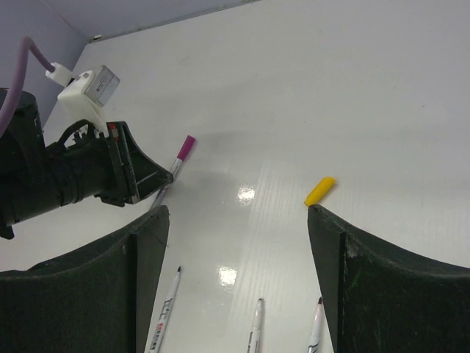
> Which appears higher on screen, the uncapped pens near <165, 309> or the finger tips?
the finger tips
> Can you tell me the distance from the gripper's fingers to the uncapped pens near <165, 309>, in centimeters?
26.1 cm
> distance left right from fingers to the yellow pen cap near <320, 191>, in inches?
3.6 in right
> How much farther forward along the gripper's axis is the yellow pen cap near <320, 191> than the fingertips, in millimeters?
112 mm
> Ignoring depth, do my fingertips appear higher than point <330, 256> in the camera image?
yes
